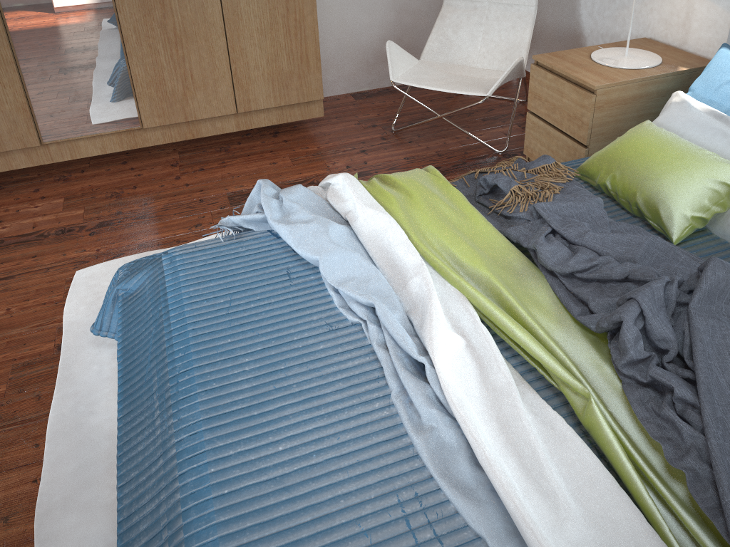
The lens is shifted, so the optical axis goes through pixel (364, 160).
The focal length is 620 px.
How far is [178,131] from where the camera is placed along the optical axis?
3002mm

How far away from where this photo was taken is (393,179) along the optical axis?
2.02 metres

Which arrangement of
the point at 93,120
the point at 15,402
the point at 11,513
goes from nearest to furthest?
the point at 11,513 < the point at 15,402 < the point at 93,120

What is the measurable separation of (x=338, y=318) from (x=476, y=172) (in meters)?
0.87

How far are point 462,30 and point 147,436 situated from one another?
102 inches

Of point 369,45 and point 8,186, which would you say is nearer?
point 8,186

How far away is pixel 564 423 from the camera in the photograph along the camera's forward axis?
120 cm

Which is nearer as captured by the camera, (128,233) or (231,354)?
(231,354)

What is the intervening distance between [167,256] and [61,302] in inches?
22.9

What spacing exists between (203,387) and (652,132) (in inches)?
61.4

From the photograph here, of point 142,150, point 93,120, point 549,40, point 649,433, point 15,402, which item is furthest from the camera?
point 549,40

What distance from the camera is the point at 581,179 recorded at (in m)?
2.16

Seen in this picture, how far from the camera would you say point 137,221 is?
2.60 metres

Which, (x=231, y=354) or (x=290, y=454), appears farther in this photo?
(x=231, y=354)

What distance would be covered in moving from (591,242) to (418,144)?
1.62 m

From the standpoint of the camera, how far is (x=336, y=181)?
2.03m

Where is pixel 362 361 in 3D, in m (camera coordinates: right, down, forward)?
(-0.01, 0.47, 1.44)

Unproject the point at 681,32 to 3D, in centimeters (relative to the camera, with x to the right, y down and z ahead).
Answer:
(138, -56, 272)

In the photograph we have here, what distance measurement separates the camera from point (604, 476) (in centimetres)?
110

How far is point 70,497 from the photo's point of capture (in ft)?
4.87

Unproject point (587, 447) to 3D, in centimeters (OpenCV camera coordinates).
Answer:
(41, 53, 115)

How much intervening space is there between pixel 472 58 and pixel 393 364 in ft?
7.45

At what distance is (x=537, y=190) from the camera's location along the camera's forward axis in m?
1.92
